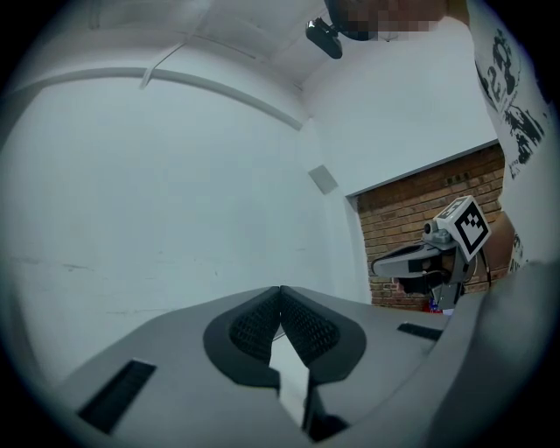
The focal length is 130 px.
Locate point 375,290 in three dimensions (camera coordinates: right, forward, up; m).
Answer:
(0.845, 0.936, -0.609)

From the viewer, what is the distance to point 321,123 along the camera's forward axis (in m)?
1.218

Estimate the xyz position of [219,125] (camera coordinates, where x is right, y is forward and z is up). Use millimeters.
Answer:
(-372, 659, 587)

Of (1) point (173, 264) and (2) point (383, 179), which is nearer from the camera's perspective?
(1) point (173, 264)

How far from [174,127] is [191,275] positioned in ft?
2.413

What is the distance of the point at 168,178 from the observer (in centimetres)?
45.3

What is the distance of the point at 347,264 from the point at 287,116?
4.674ft

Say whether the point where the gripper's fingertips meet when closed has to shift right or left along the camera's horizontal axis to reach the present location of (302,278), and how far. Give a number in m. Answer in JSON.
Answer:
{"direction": "right", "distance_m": 0.130}

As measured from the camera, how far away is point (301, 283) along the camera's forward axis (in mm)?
765

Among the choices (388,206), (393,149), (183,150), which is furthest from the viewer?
(388,206)

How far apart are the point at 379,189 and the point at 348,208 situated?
0.330 metres

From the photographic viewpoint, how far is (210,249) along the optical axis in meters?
0.509

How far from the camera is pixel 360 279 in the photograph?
933 millimetres

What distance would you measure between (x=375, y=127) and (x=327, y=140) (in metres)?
0.474

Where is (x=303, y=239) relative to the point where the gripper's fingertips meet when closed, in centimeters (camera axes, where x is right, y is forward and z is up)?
(14.5, 75.1, -6.6)

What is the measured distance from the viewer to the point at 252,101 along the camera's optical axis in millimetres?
855

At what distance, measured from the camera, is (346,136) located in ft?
3.310

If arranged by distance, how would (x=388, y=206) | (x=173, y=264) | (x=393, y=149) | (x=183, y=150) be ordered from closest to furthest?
(x=173, y=264) < (x=183, y=150) < (x=393, y=149) < (x=388, y=206)

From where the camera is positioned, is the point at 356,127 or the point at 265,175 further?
the point at 356,127

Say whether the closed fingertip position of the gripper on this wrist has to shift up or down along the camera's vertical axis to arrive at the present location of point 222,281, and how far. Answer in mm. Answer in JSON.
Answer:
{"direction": "down", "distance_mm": 202}

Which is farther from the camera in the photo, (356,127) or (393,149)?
(356,127)

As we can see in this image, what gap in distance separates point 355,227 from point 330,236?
238mm

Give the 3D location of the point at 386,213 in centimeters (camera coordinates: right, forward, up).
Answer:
(88.4, 92.3, 6.9)

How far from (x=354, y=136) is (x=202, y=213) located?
4.254ft

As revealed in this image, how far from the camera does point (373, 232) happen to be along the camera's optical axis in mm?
1005

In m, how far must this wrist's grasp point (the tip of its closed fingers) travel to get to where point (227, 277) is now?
0.511

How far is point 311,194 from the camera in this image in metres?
1.052
